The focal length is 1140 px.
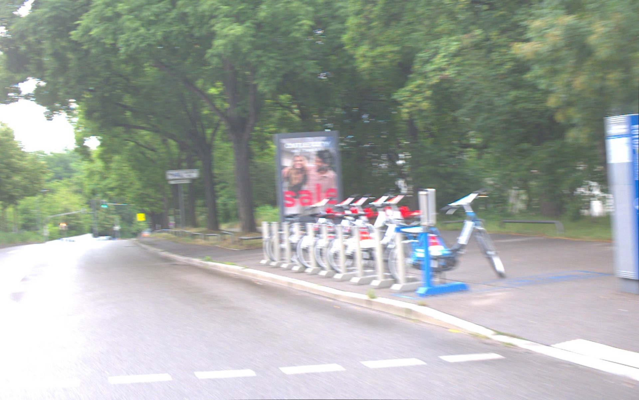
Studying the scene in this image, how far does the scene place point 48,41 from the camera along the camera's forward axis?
31.6 meters

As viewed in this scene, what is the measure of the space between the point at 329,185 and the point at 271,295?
902 centimetres

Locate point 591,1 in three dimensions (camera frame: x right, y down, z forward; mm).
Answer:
(4389, -3083, 18250)

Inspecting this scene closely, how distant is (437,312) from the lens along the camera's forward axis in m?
12.2

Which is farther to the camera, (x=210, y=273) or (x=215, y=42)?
(x=215, y=42)

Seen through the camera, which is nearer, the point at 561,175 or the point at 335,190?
the point at 561,175

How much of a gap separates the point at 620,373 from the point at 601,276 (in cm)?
563

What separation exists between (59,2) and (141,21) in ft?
13.5

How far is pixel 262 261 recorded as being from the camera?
2255cm

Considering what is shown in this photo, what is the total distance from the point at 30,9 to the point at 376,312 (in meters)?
18.7

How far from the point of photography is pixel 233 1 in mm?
24082

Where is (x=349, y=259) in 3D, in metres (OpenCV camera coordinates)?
(0.46, 0.89, 16.23)

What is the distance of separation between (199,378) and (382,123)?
31654 mm

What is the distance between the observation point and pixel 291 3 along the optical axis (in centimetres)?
2396

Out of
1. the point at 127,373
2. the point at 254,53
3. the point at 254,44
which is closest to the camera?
the point at 127,373

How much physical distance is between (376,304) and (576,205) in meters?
9.73

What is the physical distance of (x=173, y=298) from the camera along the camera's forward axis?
53.9 feet

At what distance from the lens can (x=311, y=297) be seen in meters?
15.6

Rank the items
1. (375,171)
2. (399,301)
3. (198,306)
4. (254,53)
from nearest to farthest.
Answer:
(399,301) → (198,306) → (254,53) → (375,171)

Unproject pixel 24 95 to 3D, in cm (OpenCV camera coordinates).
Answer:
(-1067, -361, 4153)

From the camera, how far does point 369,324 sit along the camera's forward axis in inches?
491

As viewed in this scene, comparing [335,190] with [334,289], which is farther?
[335,190]

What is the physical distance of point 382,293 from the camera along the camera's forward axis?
1381cm
